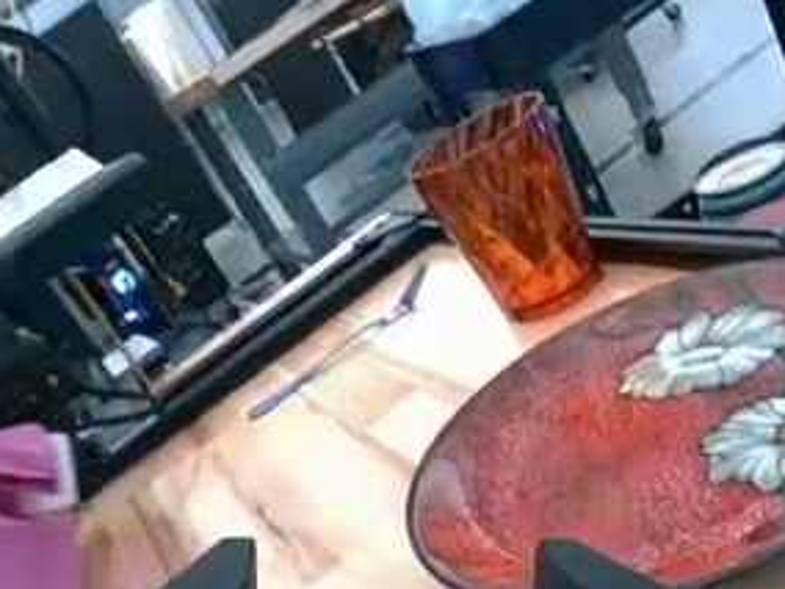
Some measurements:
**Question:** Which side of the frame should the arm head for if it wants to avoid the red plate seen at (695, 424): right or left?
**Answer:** left

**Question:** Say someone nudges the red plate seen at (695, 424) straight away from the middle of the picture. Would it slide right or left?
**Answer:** right

